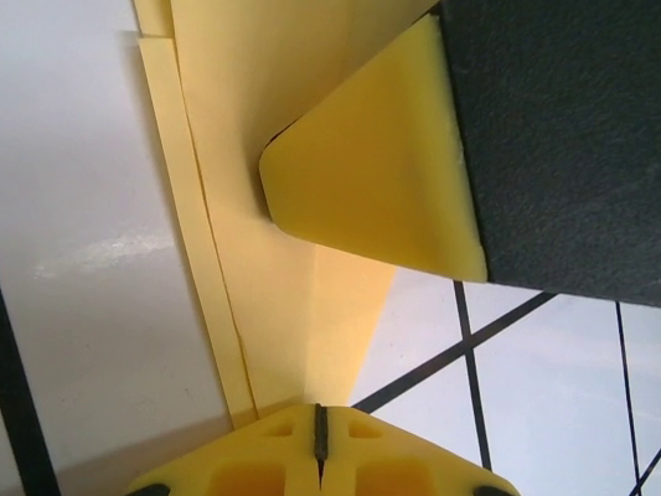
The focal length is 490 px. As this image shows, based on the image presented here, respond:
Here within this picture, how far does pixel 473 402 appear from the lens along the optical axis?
0.133 meters

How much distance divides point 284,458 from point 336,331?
3.4cm

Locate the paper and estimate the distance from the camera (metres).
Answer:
(256, 102), 0.090 metres

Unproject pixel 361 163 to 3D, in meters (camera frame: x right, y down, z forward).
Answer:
(0.004, -0.012, 0.069)

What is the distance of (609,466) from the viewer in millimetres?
189

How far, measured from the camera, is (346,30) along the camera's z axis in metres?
0.106

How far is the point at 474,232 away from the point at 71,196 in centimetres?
5.7

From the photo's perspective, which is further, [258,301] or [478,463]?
[478,463]

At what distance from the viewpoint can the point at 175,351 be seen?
0.080m

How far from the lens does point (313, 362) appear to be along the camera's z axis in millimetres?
97

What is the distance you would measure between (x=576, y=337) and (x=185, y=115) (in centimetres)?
15.3

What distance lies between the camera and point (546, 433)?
0.158 metres

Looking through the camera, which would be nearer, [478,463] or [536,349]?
[478,463]

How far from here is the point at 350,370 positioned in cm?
10.4

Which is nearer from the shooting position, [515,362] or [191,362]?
[191,362]

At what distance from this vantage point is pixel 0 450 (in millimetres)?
63

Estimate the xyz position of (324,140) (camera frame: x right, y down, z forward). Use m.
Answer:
(-0.001, -0.016, 0.073)

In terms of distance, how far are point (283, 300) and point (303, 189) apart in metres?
0.025
